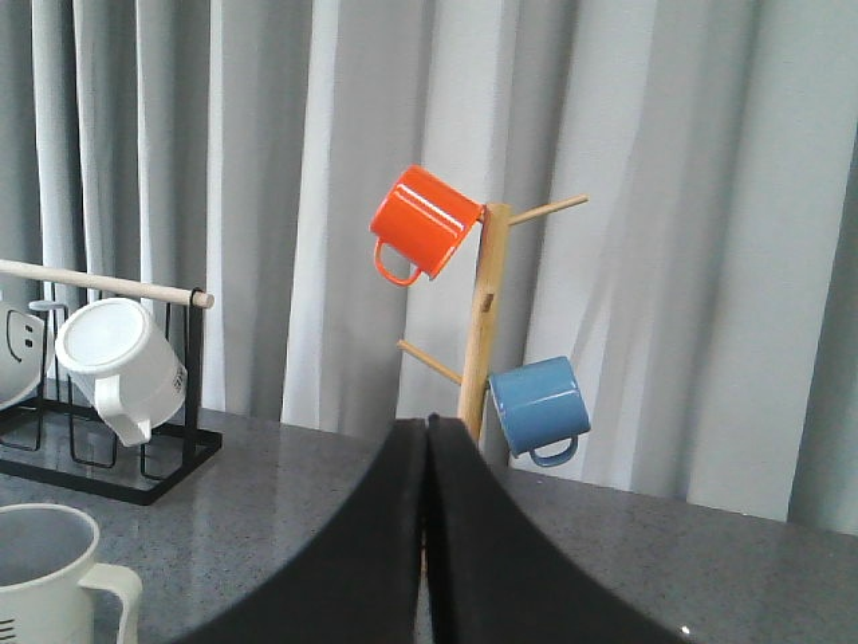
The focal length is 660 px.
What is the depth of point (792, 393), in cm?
63.1
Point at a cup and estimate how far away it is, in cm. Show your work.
Position in the image: (424, 218)
Opposite edges: (381, 205), (452, 254)
Size in the image = √((452 - 381)² + (254 - 205)²) = 86 px
Real size ≈ 6.7 cm
Depth = focal length × real size / size in the image = 660 × 6.7 / 86 = 51.4 cm
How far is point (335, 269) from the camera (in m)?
0.722
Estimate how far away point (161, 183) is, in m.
0.776
